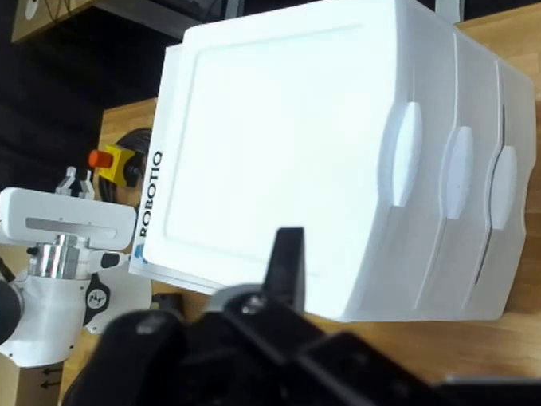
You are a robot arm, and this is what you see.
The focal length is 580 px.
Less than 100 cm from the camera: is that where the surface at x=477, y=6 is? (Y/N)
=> N
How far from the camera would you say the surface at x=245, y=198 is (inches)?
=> 22.9 in.
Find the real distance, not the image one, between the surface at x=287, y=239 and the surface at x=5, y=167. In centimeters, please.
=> I'd say 209.2 cm.
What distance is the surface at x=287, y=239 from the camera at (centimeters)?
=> Looks like 14.5 cm.
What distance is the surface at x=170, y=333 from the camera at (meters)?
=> Close to 0.110 m.
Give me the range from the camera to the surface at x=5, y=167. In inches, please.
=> Estimated at 80.7 in.
